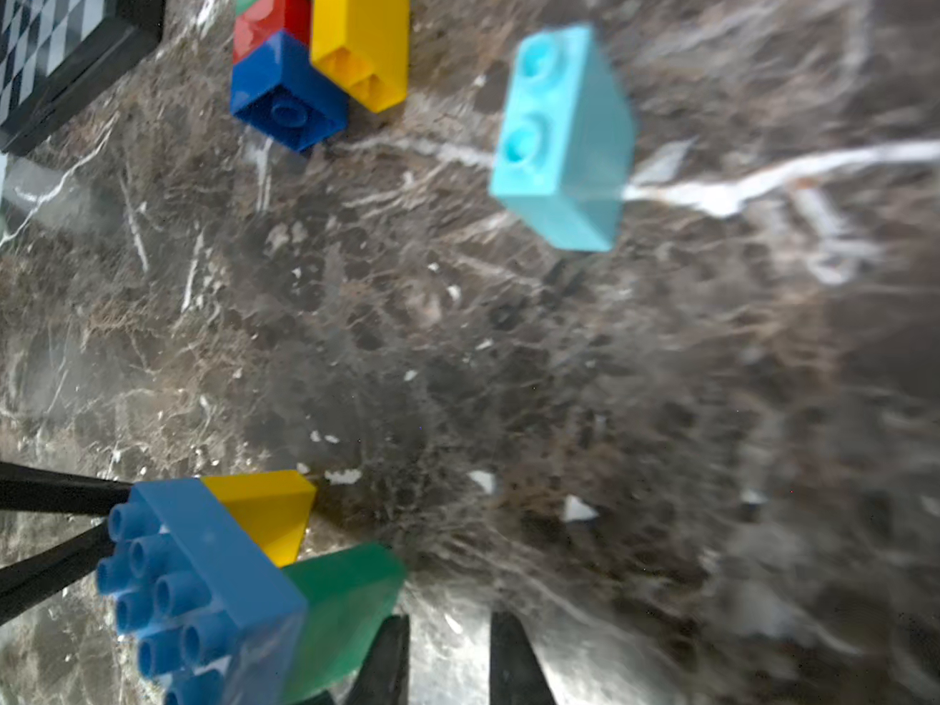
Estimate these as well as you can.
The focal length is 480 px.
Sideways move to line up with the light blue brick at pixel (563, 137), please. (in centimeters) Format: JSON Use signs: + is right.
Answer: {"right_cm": 2.2}
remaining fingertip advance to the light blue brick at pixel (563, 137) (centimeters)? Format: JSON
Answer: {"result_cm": 4.0}
